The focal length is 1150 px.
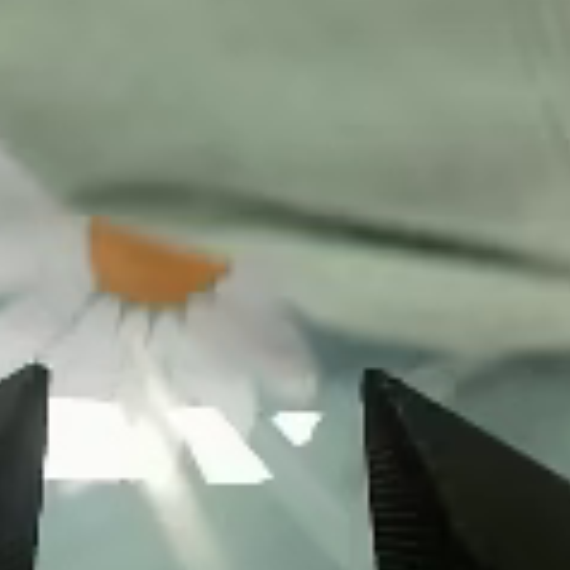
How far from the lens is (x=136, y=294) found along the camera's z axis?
0.235 meters

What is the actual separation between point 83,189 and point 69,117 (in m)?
0.015

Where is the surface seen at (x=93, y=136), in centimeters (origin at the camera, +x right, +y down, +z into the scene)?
(-3.6, -2.8, 21.7)

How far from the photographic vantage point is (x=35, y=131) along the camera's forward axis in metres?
0.209

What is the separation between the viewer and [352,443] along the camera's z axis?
0.290 m

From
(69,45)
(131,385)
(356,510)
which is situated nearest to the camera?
(69,45)

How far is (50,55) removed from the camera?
0.205 meters

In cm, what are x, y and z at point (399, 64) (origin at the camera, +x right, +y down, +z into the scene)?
(2.5, -4.8, 24.9)

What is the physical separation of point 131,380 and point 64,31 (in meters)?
0.078

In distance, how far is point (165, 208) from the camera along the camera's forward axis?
233 millimetres

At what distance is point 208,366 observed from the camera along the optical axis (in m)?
0.254

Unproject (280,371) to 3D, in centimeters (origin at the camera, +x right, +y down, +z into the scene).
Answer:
(-0.1, 2.0, 26.7)

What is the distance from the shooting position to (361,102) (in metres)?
0.247

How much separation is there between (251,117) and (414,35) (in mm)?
42

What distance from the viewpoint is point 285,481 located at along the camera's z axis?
0.932ft

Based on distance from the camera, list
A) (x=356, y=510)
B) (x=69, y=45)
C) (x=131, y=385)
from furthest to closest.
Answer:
(x=356, y=510) → (x=131, y=385) → (x=69, y=45)

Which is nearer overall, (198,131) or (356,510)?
(198,131)

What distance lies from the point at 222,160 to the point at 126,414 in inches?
2.32

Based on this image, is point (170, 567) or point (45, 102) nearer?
point (45, 102)

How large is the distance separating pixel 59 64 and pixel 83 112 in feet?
0.036

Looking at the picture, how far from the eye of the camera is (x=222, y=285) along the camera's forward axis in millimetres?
246

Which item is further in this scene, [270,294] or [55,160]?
[270,294]

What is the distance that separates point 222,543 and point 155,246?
3.42 inches
